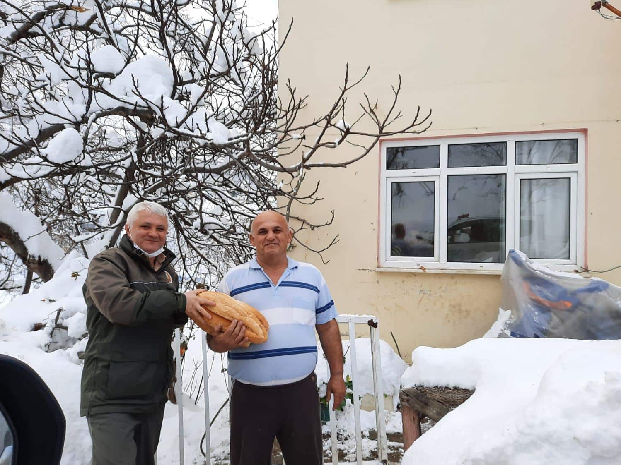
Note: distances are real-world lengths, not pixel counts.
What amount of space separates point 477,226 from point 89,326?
13.2 feet

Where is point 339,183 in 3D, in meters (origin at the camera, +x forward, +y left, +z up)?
(4.72, -0.36, 0.62)

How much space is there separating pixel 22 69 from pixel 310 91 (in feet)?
11.5

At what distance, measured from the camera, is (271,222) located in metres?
2.18

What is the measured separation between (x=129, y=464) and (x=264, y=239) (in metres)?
1.30

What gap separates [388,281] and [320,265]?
87cm

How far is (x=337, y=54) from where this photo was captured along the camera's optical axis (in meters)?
4.78

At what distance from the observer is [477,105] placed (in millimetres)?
4339

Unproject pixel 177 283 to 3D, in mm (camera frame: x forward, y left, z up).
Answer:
(2263, 789, -302)

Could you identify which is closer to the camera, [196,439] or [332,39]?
[196,439]

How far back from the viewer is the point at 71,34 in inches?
166

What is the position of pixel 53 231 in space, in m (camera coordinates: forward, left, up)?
(5.83, 3.93, 0.02)

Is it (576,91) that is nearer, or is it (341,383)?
(341,383)

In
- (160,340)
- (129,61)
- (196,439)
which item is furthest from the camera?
(129,61)

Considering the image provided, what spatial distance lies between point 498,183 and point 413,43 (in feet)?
6.44

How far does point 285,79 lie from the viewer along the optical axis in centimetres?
498

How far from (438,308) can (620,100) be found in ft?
9.65

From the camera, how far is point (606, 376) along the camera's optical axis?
3.56 feet

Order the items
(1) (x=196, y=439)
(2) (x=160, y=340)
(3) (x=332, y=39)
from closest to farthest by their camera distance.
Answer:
(2) (x=160, y=340), (1) (x=196, y=439), (3) (x=332, y=39)

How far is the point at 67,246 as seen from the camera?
243 inches

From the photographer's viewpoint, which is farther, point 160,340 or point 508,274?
point 508,274

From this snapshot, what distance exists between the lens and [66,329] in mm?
4131

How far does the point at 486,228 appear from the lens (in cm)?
444
